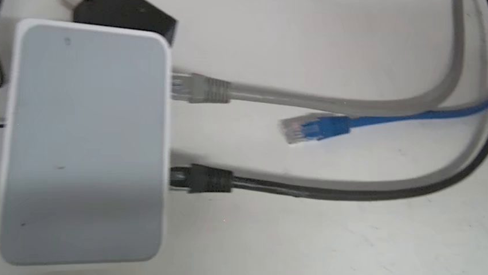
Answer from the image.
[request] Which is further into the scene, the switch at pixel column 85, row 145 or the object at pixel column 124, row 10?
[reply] That would be the object at pixel column 124, row 10.
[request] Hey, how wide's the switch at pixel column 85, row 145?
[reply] Roughly 2.8 inches.
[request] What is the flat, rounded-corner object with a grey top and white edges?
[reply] It looks like a small network switch or router.
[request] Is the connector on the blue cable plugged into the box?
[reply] No, it's loose.
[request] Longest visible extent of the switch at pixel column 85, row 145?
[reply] That's around 3.9 inches.
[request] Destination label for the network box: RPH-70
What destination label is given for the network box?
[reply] RPH-70
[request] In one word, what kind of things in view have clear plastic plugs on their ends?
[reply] Cables
